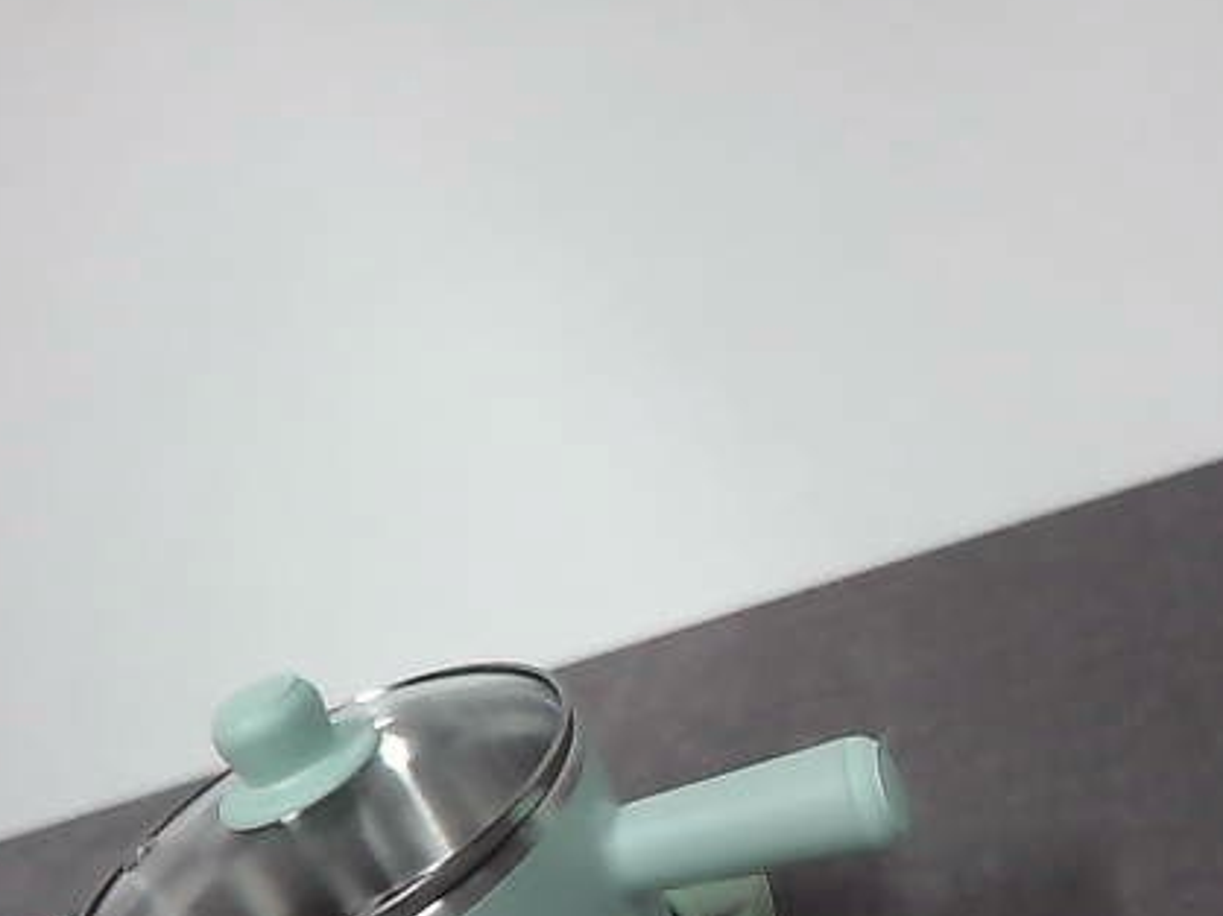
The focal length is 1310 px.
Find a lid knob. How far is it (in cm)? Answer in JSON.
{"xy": [282, 744], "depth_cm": 36.4}
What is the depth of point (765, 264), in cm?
71.1
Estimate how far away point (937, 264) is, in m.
0.694
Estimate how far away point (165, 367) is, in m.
0.808
